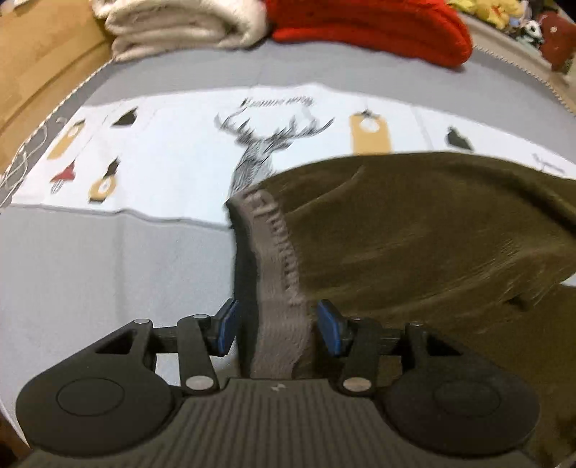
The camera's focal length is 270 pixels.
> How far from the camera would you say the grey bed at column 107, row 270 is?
10.9 in
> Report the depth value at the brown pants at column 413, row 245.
10.0 in
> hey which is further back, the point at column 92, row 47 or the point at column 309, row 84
the point at column 92, row 47
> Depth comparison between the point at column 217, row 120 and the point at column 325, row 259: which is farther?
the point at column 217, row 120
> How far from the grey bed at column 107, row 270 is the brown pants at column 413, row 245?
13.9 in
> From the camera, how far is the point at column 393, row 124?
15.6 in
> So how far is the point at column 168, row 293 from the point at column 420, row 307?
10.0 in
